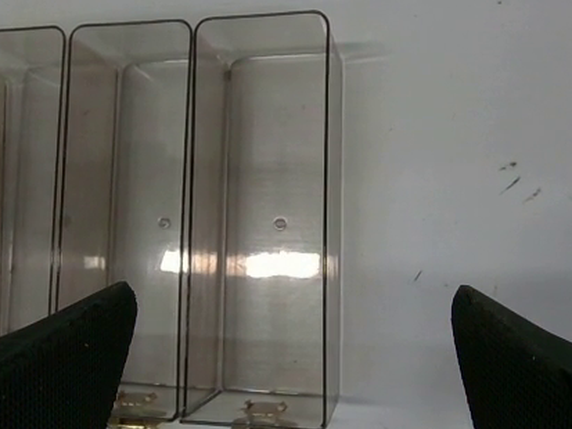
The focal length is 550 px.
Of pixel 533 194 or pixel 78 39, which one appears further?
pixel 78 39

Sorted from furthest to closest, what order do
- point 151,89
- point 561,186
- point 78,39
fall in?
1. point 151,89
2. point 78,39
3. point 561,186

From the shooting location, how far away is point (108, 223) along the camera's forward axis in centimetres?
37.9

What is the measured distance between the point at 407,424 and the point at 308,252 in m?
0.122

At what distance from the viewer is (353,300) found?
0.340 meters

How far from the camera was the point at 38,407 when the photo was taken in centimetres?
10.0

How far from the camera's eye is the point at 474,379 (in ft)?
0.408

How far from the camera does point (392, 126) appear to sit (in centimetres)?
34.4

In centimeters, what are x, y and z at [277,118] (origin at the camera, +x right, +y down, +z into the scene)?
(-0.5, -6.3, 36.0)

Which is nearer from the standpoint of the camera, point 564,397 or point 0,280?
point 564,397

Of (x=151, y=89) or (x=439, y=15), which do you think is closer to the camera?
(x=439, y=15)

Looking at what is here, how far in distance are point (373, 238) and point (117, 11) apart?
24.1 cm

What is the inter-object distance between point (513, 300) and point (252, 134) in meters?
0.195

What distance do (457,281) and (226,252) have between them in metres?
0.149

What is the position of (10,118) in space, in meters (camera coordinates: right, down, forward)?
(-0.199, -0.069, 0.402)

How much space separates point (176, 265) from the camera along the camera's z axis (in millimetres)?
367

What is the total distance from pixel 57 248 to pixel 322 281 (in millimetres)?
187

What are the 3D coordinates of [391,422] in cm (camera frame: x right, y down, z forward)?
(6.5, 12.9, 32.9)

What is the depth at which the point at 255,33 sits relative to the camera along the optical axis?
33.5 centimetres

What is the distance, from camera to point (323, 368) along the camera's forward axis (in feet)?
1.116

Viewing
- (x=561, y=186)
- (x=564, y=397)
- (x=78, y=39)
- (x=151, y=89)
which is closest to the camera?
(x=564, y=397)

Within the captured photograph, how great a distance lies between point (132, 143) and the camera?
0.381 m

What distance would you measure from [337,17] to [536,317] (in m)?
0.228
